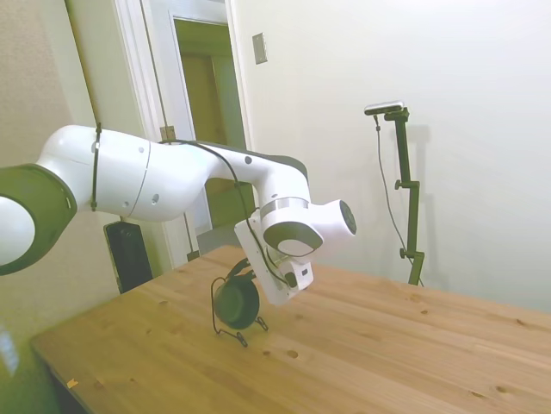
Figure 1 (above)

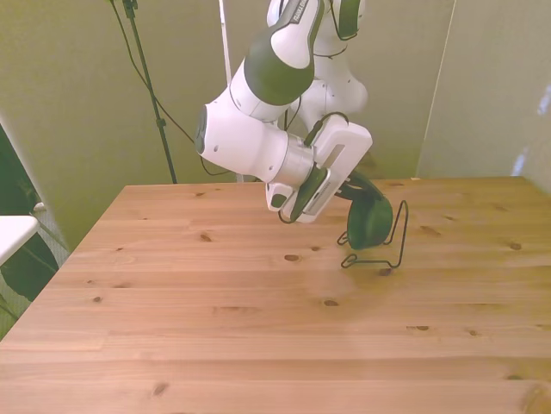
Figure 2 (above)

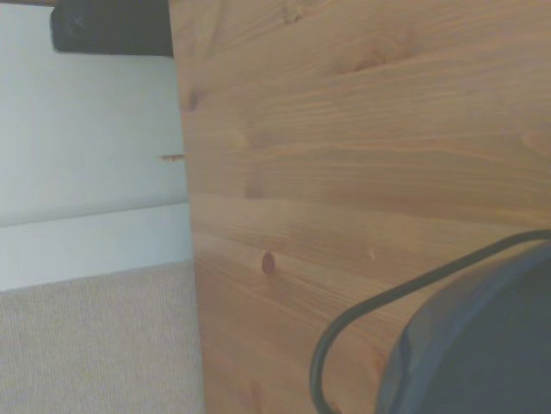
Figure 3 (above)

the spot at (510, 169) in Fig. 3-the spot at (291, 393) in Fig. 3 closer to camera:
spot at (510, 169) in Fig. 3
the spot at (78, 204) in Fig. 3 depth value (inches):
80.9
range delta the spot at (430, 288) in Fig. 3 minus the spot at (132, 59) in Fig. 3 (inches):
-73.4
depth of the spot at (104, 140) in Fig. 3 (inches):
83.1
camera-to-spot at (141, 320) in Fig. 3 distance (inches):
25.0
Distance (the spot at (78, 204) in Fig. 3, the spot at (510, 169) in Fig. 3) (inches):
78.7
